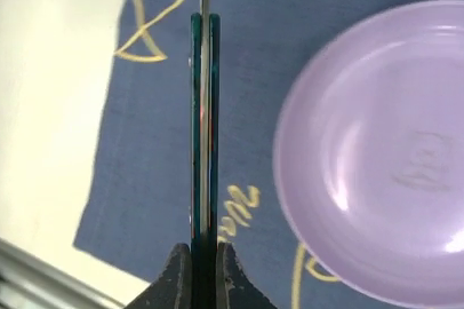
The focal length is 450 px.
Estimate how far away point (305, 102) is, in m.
0.319
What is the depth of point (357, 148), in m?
0.324
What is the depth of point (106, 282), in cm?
43.1
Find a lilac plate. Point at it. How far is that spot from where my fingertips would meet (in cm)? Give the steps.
Where the fingertips would meet: at (206, 252), depth ≈ 14.9 cm
Lilac plate: at (430, 136), depth ≈ 30.5 cm
Forward = object depth − fingertip depth = 30.5 − 14.9 = 15.6 cm
Right of the fingertips ≈ 14.9 cm
Down from the fingertips ≈ -5.8 cm
Distance = √(forward² + right² + down²) = √(15.6² + 14.9² + (-5.8)²) = 22.3 cm
